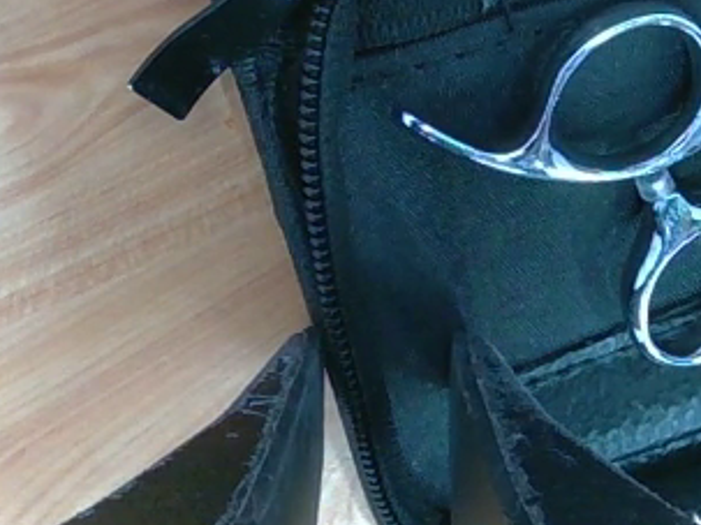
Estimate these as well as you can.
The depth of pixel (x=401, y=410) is 15.2 centimeters.
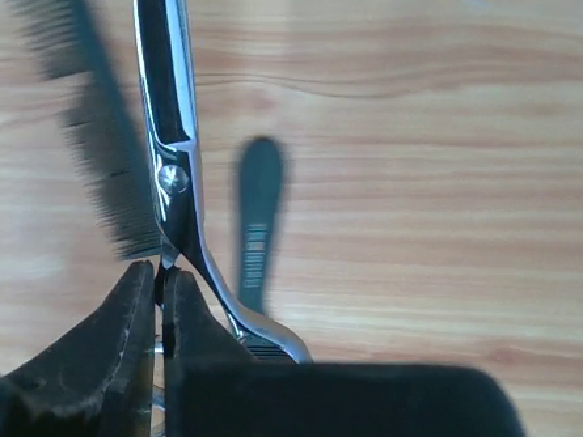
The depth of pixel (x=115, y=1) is 19.8 centimeters.
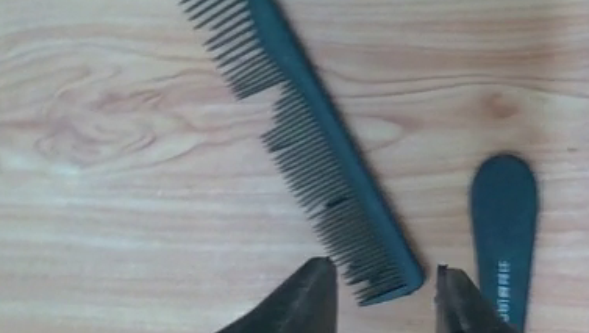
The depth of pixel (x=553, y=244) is 20.1 centimeters.
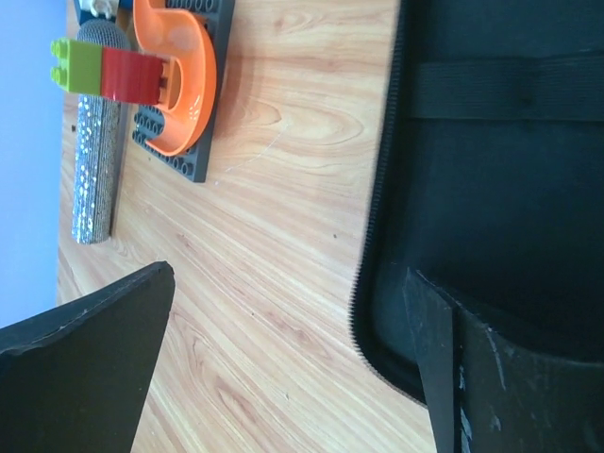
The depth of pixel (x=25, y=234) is 74.3 centimeters.
